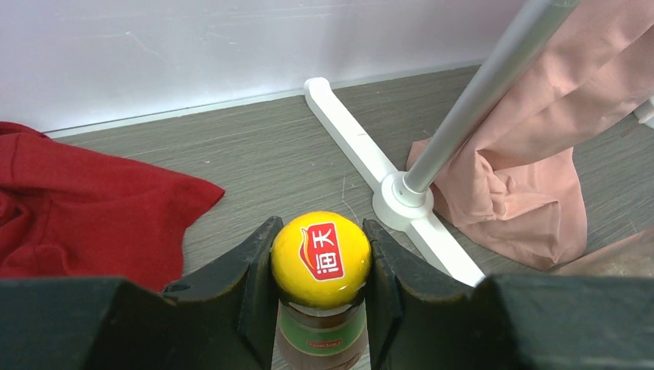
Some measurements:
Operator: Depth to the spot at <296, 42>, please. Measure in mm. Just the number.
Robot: 390
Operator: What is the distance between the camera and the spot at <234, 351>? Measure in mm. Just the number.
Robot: 68
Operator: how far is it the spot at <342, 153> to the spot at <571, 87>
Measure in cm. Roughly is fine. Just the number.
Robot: 23
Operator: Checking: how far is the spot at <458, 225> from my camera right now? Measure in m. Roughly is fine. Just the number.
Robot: 0.29
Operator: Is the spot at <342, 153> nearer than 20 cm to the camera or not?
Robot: no
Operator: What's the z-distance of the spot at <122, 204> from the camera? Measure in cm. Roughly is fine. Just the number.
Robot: 27
